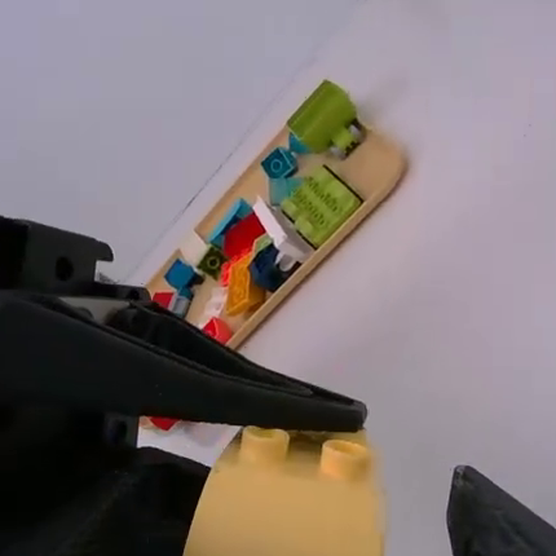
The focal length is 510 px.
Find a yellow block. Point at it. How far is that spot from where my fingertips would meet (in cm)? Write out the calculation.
Where the fingertips would meet: at (291, 497), depth ≈ 9.5 cm
Yellow block: at (283, 552), depth ≈ 7.9 cm
Forward = object depth - fingertip depth = 7.9 - 9.5 = -1.6 cm
Right of the fingertips ≈ -0.1 cm
Down from the fingertips ≈ 0.3 cm
Straight-line distance = sqrt(forward^2 + right^2 + down^2) = sqrt((-1.6)^2 + (-0.1)^2 + 0.3^2) = 1.6 cm
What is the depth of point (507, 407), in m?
0.268
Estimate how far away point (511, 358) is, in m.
0.280
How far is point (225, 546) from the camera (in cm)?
8.0
